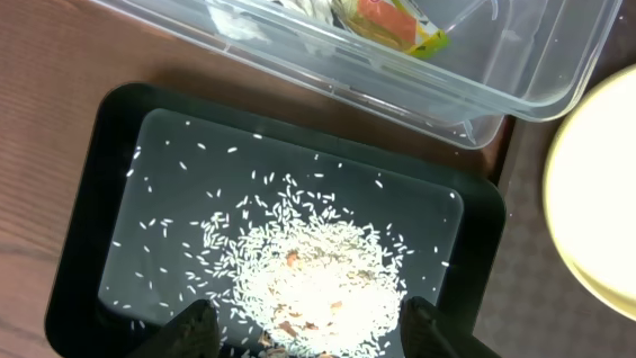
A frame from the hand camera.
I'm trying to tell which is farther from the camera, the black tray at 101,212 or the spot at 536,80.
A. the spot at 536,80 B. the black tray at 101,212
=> B
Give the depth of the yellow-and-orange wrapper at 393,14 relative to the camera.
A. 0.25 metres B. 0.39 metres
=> A
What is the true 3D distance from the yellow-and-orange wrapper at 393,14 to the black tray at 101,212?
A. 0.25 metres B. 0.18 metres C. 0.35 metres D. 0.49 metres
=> A
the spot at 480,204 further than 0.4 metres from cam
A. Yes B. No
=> B
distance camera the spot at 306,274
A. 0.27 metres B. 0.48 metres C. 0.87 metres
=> A
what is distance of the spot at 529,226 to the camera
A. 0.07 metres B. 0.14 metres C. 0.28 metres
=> C
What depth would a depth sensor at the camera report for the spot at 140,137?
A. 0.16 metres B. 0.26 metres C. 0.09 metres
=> B
